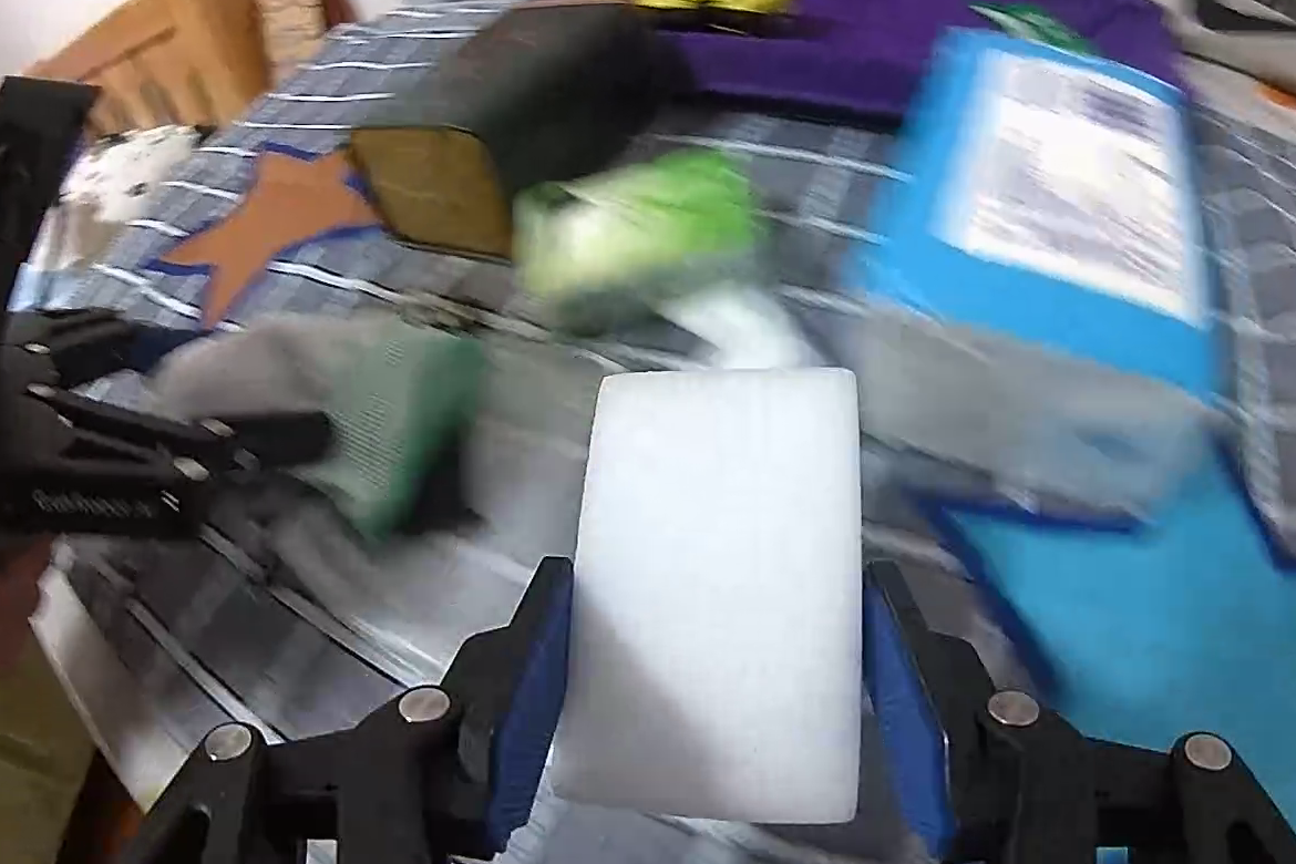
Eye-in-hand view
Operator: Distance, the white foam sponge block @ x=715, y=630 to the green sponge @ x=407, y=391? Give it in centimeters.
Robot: 13.9 centimeters.
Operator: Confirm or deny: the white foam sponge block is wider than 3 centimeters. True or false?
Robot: True.
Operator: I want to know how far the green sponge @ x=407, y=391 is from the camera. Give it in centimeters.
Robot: 19.6 centimeters.
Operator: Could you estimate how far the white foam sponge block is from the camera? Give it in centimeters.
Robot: 10.4 centimeters.
